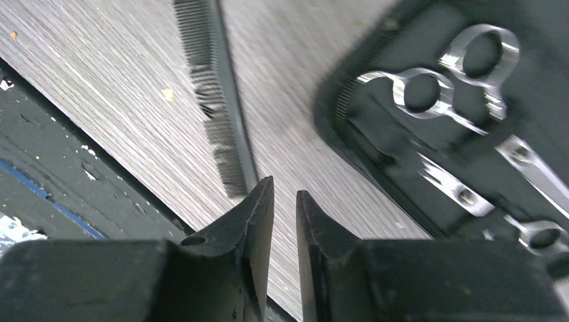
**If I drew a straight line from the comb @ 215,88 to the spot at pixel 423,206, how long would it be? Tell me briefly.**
~145 millimetres

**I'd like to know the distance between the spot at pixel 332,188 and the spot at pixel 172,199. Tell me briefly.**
112 millimetres or so.

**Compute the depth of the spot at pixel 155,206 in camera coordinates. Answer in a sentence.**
It's roughly 210 millimetres from the lens.

